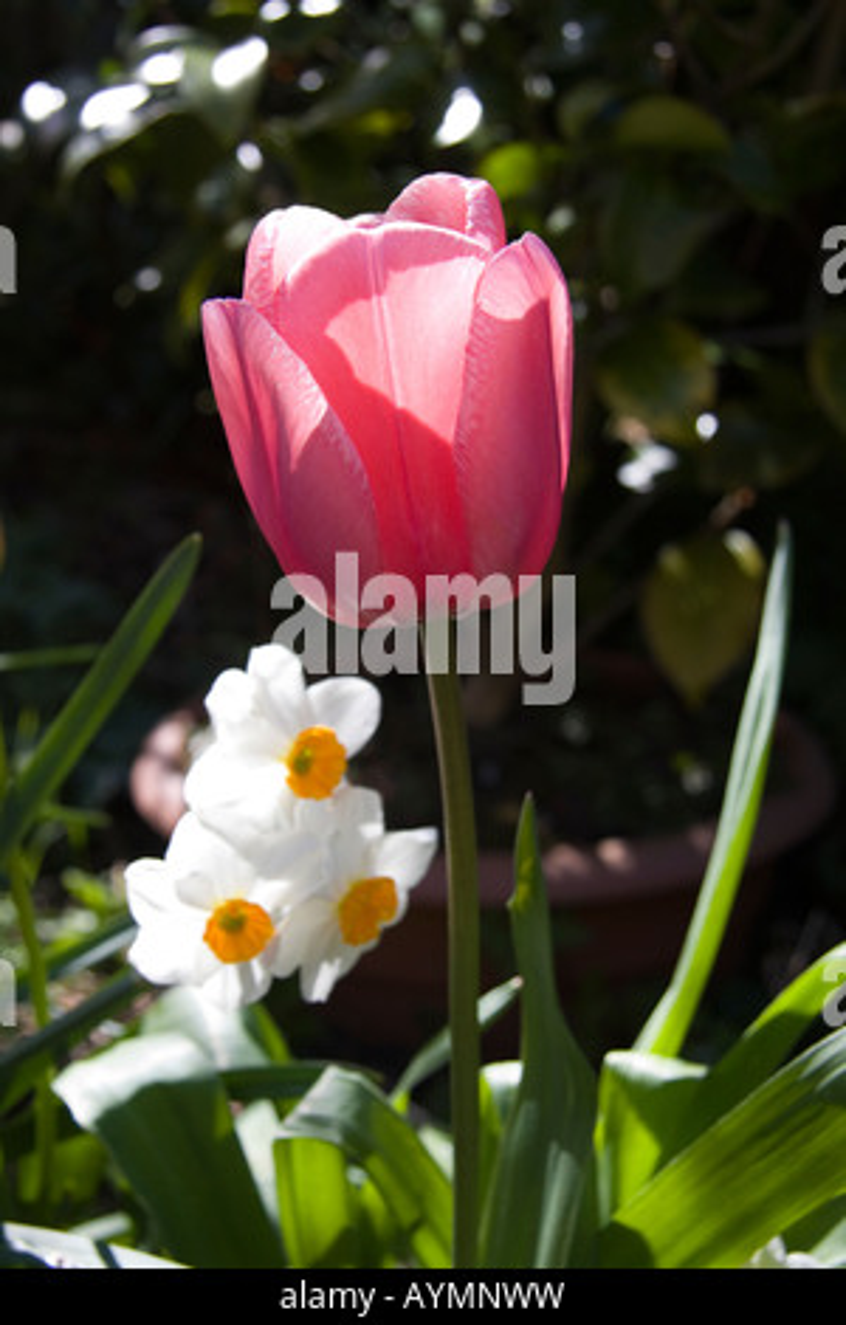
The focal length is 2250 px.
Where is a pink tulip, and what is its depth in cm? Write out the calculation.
Location: (401, 390)
Edge pixels: (368, 221), (424, 599)
Apparent span = √((424 - 368)² + (599 - 221)²) = 382 px
True span ≈ 7.5 cm
Depth = focal length · true span / apparent span = 2250 · 7.5 / 382 = 44.2 cm
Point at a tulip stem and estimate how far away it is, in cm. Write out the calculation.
Location: (458, 928)
Edge pixels: (452, 624), (469, 1267)
Apparent span = √((469 - 452)² + (1267 - 624)²) = 643 px
True span ≈ 13.6 cm
Depth = focal length · true span / apparent span = 2250 · 13.6 / 643 = 47.6 cm
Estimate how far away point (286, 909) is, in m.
0.552
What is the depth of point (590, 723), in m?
1.142
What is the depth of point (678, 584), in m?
1.055
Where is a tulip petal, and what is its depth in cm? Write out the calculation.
Location: (393, 373)
Edge pixels: (370, 229), (418, 584)
Apparent span = √((418 - 370)² + (584 - 229)²) = 358 px
True span ≈ 7.0 cm
Depth = focal length · true span / apparent span = 2250 · 7.0 / 358 = 44.0 cm
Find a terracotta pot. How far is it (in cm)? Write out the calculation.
Location: (582, 895)
Edge pixels: (148, 821), (824, 816)
Apparent span = √((824 - 148)² + (821 - 816)²) = 676 px
True span ≈ 29.5 cm
Depth = focal length · true span / apparent span = 2250 · 29.5 / 676 = 98.2 cm
